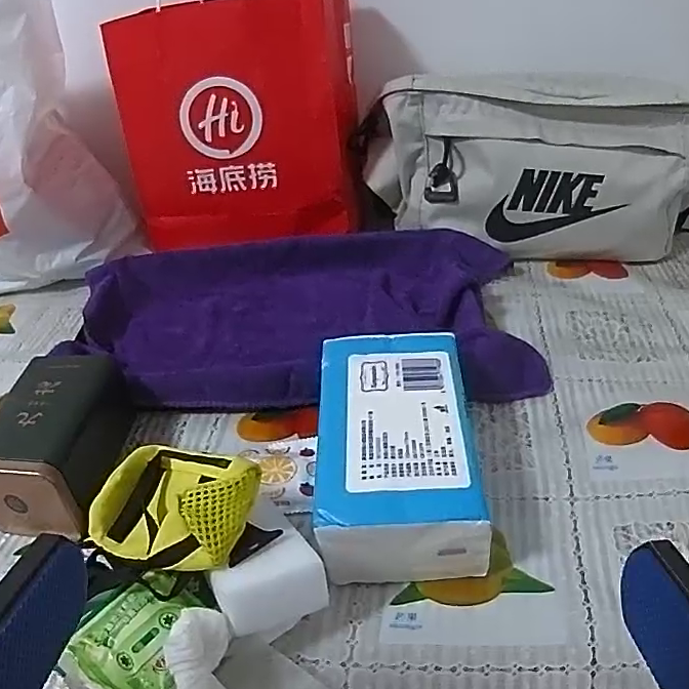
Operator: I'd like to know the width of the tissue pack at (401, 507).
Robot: 8.5cm.
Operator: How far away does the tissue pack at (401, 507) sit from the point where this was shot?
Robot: 30.7cm.
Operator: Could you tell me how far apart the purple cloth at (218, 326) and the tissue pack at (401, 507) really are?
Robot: 30.3cm.
